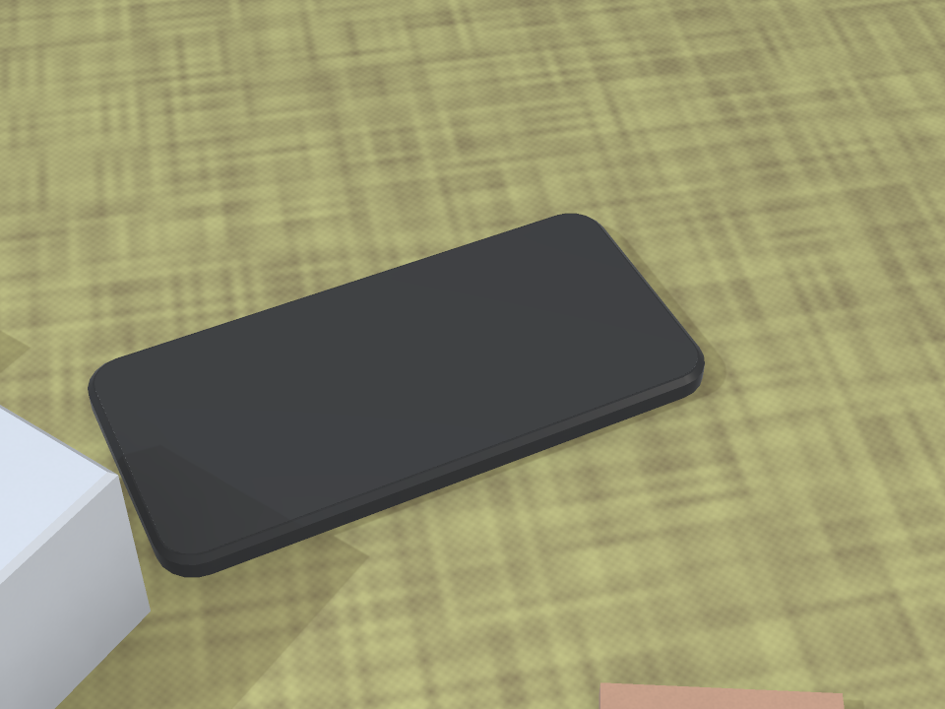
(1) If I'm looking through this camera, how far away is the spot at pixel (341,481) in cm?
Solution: 40.0 centimetres
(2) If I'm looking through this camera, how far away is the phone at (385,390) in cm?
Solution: 42.0 centimetres
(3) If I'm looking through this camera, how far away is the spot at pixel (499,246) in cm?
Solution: 45.8 centimetres
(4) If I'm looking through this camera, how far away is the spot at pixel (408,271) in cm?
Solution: 45.1 centimetres
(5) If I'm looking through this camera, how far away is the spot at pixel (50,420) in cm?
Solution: 42.4 centimetres
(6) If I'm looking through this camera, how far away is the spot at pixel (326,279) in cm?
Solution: 46.0 centimetres
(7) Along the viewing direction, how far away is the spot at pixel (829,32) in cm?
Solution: 54.3 centimetres
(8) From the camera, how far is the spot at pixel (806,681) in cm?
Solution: 37.1 centimetres
